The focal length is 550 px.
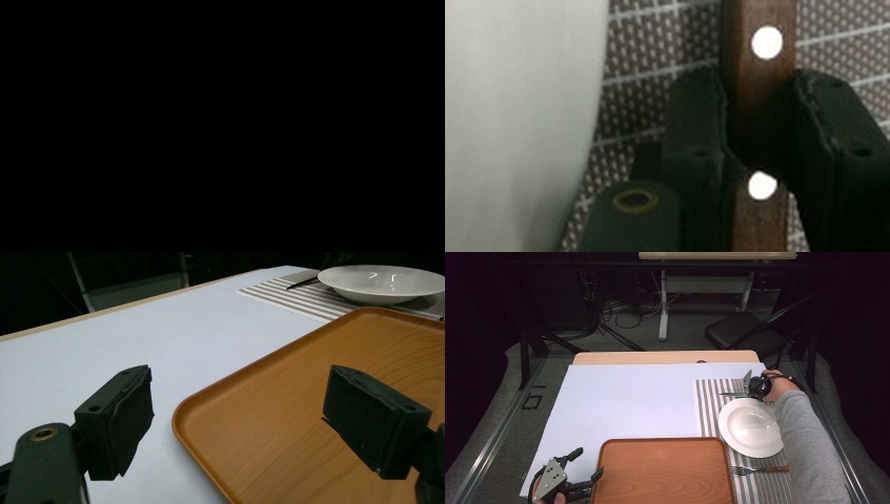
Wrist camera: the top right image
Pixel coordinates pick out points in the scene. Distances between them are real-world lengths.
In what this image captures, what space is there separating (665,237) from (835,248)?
0.025m

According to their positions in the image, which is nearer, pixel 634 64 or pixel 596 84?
pixel 596 84

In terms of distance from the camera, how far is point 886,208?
71 millimetres

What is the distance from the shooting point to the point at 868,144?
71mm

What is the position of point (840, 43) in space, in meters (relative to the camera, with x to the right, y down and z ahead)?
(0.037, -0.018, 0.114)

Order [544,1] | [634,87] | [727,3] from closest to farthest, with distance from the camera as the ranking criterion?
[544,1] → [727,3] → [634,87]

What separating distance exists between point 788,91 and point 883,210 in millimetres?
24

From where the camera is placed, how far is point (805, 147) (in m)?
0.080

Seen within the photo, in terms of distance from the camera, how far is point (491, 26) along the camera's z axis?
6.4 centimetres

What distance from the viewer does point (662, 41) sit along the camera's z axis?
101 mm

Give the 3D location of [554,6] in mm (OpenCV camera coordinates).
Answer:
(-13, -14, 62)

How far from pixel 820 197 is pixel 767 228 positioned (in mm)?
17

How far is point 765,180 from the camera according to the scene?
3.43 inches

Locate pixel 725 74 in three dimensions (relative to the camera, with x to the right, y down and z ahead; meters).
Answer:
(0.009, -0.008, 0.086)

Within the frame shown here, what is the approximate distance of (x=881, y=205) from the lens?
0.071 m

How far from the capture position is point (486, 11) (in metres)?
0.063

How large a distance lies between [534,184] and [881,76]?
8.3cm

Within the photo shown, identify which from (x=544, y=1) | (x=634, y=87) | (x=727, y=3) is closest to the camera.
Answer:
(x=544, y=1)

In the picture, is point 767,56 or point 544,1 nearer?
point 544,1

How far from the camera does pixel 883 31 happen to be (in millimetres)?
117

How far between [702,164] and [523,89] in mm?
24

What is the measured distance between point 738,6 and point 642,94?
0.030 m

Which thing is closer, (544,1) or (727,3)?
(544,1)
